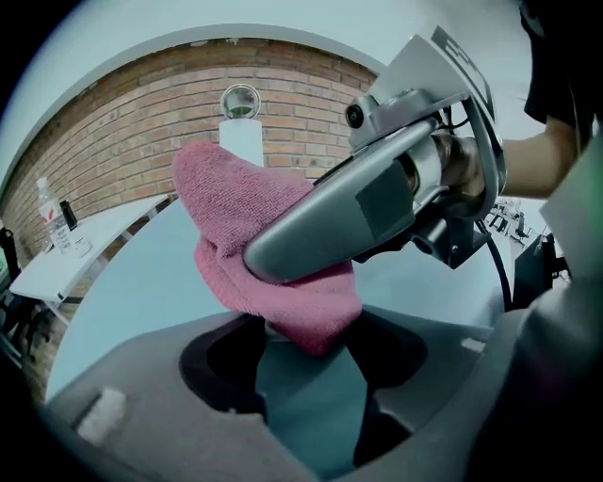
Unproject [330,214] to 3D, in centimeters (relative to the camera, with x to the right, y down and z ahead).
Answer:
(1.1, -1.0, 6.1)

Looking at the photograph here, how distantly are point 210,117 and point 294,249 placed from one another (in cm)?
72.1

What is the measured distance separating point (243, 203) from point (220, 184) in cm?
1.6

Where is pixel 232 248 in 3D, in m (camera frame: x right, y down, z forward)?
(-0.041, 0.007, 0.077)

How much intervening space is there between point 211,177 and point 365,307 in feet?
0.382

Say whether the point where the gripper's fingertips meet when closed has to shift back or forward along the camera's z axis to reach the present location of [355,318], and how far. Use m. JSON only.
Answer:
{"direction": "back", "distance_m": 0.035}

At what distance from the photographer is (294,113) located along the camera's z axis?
1.726 feet

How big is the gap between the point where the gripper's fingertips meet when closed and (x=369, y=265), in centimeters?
8.9

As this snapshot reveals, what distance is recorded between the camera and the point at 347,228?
6.3cm

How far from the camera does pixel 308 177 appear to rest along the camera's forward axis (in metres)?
0.700

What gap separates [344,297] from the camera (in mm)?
94

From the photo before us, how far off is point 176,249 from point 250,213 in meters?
0.179

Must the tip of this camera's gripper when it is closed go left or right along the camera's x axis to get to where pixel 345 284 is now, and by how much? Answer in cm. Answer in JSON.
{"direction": "right", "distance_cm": 2.1}

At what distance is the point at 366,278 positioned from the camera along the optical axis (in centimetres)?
14.5

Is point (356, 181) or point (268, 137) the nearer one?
point (356, 181)

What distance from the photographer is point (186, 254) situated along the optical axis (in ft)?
0.514

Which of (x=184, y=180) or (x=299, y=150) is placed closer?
(x=184, y=180)

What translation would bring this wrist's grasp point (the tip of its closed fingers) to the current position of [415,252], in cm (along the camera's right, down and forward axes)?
(16.2, -2.8, 7.7)

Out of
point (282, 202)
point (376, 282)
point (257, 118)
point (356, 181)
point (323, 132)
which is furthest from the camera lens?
point (323, 132)

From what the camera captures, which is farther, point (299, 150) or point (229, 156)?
point (299, 150)

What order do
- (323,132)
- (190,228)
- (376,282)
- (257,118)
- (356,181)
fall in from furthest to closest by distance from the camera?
(323,132)
(257,118)
(190,228)
(376,282)
(356,181)

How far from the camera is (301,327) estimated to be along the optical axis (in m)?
0.070

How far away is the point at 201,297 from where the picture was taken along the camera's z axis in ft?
0.360

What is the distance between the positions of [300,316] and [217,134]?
2.344 feet

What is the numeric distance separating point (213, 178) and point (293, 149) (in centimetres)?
66.3

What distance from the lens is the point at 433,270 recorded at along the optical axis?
0.498ft

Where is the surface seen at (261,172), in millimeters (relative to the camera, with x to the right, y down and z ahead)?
(-23, -34, 70)
